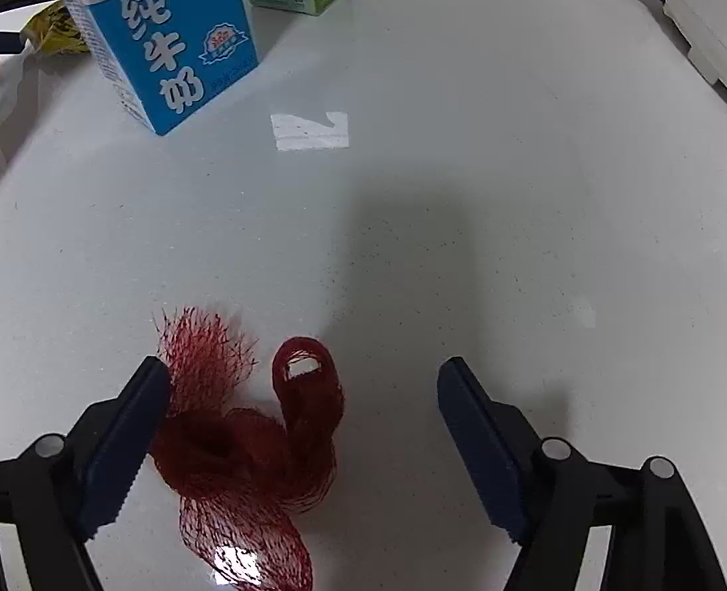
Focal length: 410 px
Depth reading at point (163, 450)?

104 millimeters

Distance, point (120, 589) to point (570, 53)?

334 millimeters

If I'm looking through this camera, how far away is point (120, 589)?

99 millimeters

